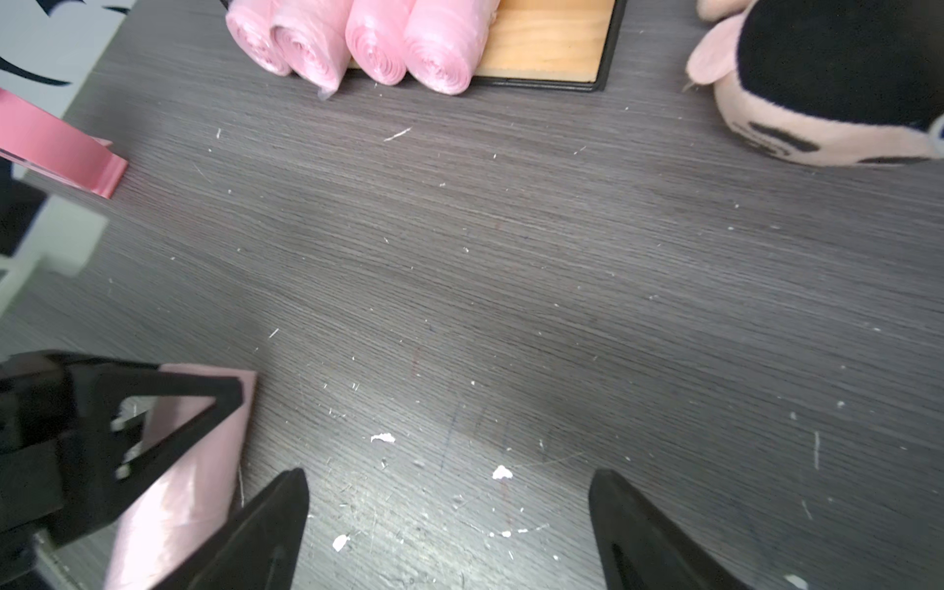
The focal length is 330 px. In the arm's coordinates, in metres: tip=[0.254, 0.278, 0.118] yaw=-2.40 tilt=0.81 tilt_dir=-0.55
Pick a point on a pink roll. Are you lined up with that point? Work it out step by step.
Pink roll: pixel (381, 19)
Spot straight below the gripper: (505, 449)
Error right in the image ≈ -0.063 m
Error up in the image ≈ 0.251 m
Image right, in the arm's axes = (cos(yaw), sin(yaw)) = (cos(-2.40), sin(-2.40)) = (-0.737, -0.675)
Image up, in the arm's axes = (-sin(yaw), cos(yaw)) = (0.675, -0.737)
Move = error right × image right + error up × image up = -0.063 × (-0.737, -0.675) + 0.251 × (0.675, -0.737) = (0.216, -0.142) m
Target = tip + move = (0.254, 0.278) + (0.216, -0.142) = (0.470, 0.136) m
Distance to move = √(0.216² + (-0.142)²) = 0.258 m
Lined up (within 0.02 m)? 0.258 ≥ 0.02, so no
